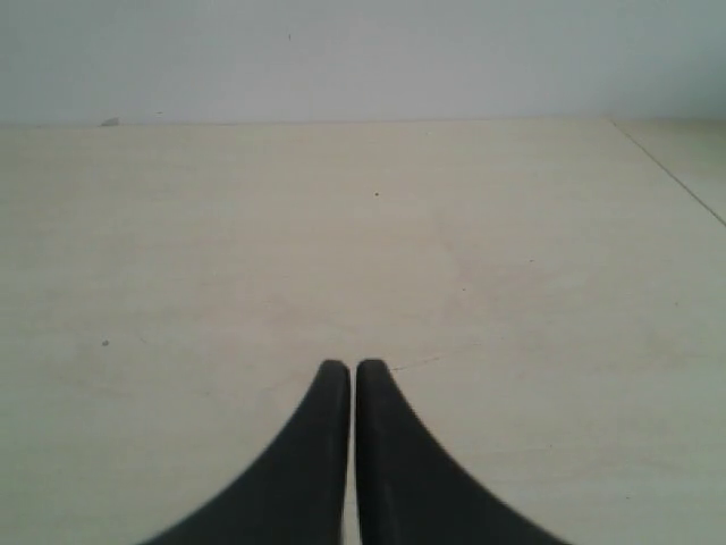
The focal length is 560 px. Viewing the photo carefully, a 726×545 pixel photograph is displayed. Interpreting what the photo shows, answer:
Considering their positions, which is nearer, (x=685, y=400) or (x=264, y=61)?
(x=685, y=400)

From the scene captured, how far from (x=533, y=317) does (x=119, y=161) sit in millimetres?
353

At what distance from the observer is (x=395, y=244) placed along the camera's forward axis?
0.373 meters

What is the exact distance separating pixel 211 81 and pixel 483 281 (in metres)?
0.324

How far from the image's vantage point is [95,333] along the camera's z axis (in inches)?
11.79

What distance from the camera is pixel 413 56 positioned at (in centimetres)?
51.3

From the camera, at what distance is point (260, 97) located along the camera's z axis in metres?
0.526

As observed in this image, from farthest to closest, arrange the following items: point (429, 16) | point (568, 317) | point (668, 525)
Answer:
point (429, 16), point (568, 317), point (668, 525)

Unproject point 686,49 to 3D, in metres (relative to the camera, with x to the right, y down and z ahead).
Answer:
(0.304, -0.187, 0.527)

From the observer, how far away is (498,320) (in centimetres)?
31.2

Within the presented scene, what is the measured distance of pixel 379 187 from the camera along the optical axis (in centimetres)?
43.8

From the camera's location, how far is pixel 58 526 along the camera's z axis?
214 millimetres

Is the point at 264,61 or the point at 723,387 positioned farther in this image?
the point at 264,61

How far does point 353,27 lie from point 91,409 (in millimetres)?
377

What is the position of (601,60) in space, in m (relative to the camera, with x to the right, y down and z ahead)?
(0.225, -0.177, 0.528)

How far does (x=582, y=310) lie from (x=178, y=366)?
222mm

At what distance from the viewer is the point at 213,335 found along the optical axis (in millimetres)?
298

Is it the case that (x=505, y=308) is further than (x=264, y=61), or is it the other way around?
(x=264, y=61)

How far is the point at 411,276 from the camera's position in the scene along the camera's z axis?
344mm

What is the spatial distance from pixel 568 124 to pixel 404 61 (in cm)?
17.6

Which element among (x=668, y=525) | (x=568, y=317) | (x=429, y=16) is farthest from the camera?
(x=429, y=16)

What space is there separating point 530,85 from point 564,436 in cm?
38.1

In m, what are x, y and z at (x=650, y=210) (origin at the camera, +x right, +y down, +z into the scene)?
(0.213, -0.029, 0.415)
